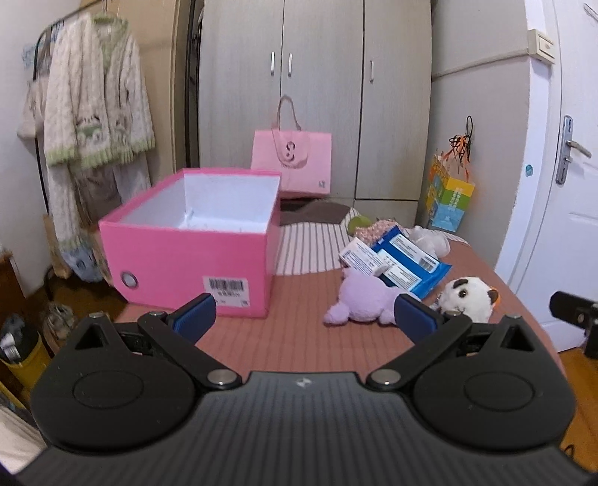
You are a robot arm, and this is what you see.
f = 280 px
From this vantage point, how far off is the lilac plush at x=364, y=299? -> It's 0.299 m away.
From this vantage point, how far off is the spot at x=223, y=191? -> It's 0.519 m away.
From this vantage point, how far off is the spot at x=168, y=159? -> It's 1.191 m away.
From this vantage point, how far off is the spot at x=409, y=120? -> It's 1.118 m away.
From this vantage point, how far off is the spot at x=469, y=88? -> It's 0.815 m away.
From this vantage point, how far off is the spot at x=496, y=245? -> It's 0.701 m away.
